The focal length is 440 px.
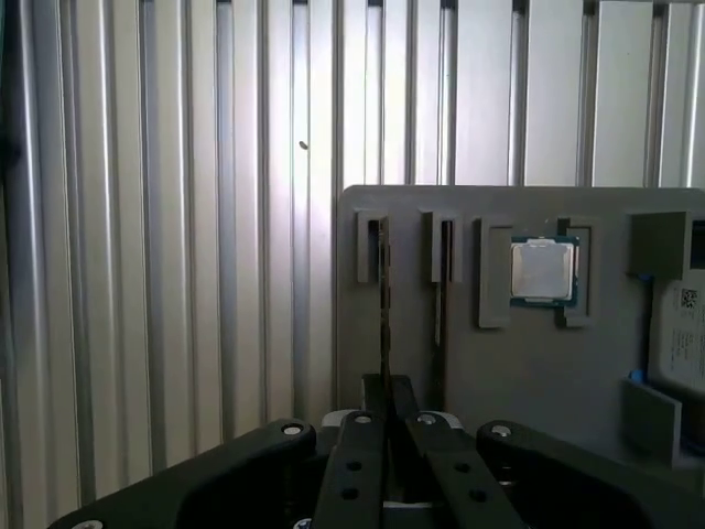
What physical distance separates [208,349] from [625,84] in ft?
0.90

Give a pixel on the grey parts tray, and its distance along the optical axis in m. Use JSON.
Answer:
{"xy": [529, 376], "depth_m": 0.241}

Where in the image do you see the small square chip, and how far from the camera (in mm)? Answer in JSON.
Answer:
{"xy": [542, 270], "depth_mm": 228}

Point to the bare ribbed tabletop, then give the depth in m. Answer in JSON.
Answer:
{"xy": [166, 277], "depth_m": 0.236}

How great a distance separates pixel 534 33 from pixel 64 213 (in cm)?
27.2

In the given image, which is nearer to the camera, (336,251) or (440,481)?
(440,481)

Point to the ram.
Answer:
[384,299]

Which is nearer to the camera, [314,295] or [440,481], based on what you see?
[440,481]

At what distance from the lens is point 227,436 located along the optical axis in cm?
24.4

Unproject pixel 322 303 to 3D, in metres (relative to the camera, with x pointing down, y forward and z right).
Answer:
(0.019, 0.240, -0.017)

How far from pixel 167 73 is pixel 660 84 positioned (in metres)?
0.27

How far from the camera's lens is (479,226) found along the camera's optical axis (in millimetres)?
229

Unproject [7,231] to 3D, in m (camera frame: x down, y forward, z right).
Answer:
(-0.020, 0.230, -0.185)

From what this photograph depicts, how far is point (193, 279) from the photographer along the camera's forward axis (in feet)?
0.78

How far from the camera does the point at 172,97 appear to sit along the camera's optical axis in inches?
9.01

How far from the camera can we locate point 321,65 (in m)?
0.23

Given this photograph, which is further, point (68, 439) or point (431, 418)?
point (68, 439)

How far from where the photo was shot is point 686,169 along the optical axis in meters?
0.24

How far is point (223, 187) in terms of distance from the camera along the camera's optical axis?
234 mm

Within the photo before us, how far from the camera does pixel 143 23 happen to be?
0.23 metres

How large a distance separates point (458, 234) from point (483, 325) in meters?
0.05
